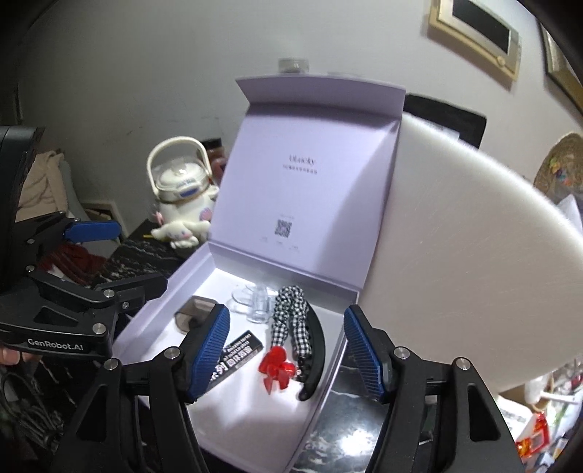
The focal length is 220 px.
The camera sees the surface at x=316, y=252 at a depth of 263 millimetres.
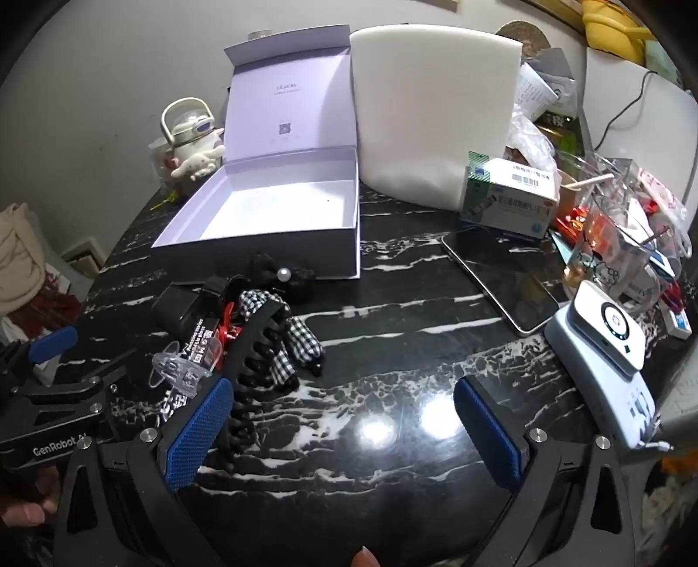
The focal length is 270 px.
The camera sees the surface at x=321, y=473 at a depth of 149 millimetres.
